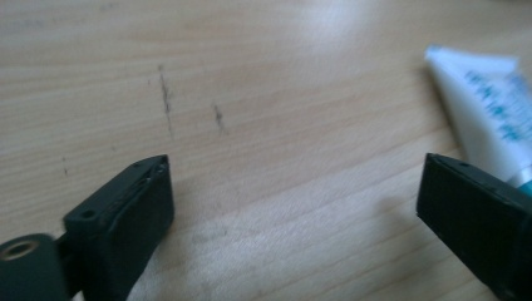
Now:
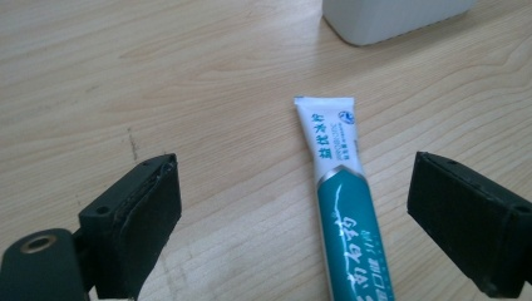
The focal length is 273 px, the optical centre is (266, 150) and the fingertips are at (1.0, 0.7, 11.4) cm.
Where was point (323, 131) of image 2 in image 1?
[495, 98]
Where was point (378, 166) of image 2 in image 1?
out of view
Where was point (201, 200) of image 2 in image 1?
[276, 188]
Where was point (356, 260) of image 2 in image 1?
out of view
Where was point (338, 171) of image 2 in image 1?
out of view
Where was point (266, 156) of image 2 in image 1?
[382, 131]
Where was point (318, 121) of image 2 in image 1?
[479, 82]
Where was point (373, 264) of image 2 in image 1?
out of view
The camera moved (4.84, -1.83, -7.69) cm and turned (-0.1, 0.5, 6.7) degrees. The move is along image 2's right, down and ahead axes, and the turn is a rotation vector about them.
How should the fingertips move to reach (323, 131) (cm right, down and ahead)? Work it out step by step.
Match in image 1: (495, 98)
Lens distortion: small
Without the rotation = (495, 98) rotated by (0.1, -0.5, -6.7) degrees = (483, 72)
Shift in x = 483 - 323 = 160 px
Pixels from centre = 483 - 266 = 217 px
Depth = (focal length * move right - pixels from centre * move ahead) / shift = (273 * 4.84 - 217 * (-7.69)) / 160 = (1321.32 - (-1668.73)) / 160 = 2990.05 / 160 = 18.7 cm
Right of the camera = (x - centre x) * depth / focal length = (323 - 266) * 18.7 / 273 = 3.9 cm
Down from the camera = (y - centre y) * depth / focal length = (131 - 150) * 18.7 / 273 = -1.3 cm
From the fingertips = (right, down, depth) - fingertips = (3.9, -1.3, 18.7) - (1.0, 0.7, 11.4) = (2.9, -2.0, 7.3) cm
Is that point where the fingertips would close? no
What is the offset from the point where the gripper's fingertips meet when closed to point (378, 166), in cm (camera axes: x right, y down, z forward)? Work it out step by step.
Match in image 1: out of view, so can't triangulate
Depth by eye ≈ 19.1 cm
Right of the camera = (x - centre x) * depth / focal length = (378 - 266) * 19.1 / 273 = 7.8 cm
Down from the camera = (y - centre y) * depth / focal length = (166 - 150) * 19.1 / 273 = 1.1 cm
From the fingertips = (right, down, depth) - fingertips = (7.8, 1.1, 19.1) - (1.0, 0.7, 11.4) = (6.8, 0.4, 7.7) cm
Is that point where the fingertips would close? no
